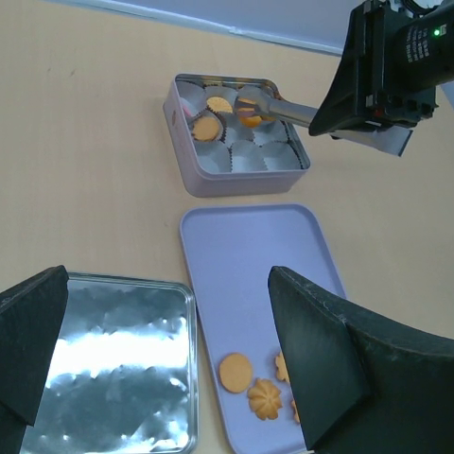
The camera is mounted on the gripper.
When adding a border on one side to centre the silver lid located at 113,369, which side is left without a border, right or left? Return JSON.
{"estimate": "right"}

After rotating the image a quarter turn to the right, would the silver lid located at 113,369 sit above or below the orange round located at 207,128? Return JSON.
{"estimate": "above"}

